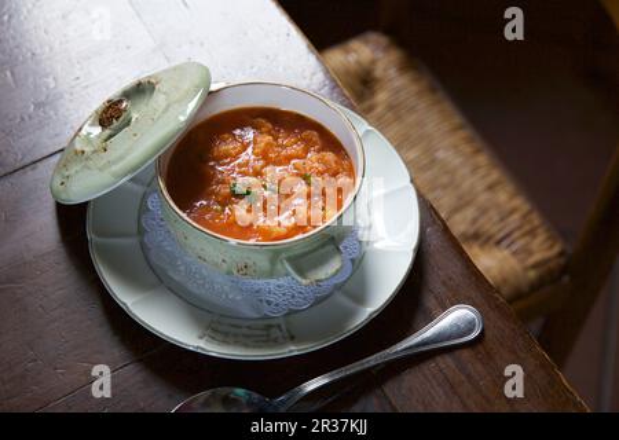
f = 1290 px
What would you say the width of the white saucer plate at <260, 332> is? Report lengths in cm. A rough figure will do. That'd be about 19cm.
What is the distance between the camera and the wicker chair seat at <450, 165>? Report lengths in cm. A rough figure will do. About 112cm.
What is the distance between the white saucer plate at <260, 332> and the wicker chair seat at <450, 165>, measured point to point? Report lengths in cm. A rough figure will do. Straight line: 39cm.
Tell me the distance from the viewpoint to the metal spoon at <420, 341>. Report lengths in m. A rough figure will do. Somewhere near 0.79m.
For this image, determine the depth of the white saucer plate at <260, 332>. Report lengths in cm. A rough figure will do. I'd say 78cm.
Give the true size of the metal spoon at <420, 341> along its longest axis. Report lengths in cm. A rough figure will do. About 19cm, I think.
